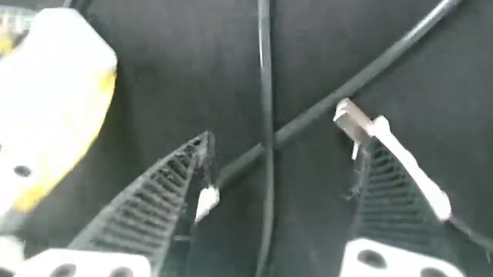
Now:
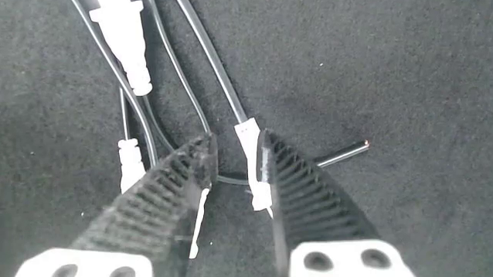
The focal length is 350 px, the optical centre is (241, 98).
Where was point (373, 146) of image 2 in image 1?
out of view
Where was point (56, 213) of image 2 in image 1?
[455, 242]
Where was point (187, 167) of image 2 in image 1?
on the gripper
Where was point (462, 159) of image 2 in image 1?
out of view
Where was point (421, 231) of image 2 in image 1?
out of view
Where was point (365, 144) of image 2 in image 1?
out of view
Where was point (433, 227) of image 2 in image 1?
out of view
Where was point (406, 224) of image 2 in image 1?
out of view
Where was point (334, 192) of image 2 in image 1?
on the gripper
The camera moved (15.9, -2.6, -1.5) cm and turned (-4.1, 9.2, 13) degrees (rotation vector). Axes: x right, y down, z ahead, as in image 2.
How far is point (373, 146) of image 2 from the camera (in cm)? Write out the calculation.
In image 1: out of view, so can't triangulate
Estimated depth: about 16.5 cm
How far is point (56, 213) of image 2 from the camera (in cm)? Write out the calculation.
In image 1: (455, 242)
Lens distortion: small
Without the rotation = (455, 242) rotated by (4.1, -9.2, -13) degrees = (402, 163)
Shift in x = 402 - 56 = 346 px
Pixels from centre = 402 - 241 = 161 px
Depth = (focal length * move right - pixels from centre * move ahead) / shift = (350 * 15.9 - 161 * (-1.5)) / 346 = (5565 - (-241.5)) / 346 = 5806.5 / 346 = 16.8 cm
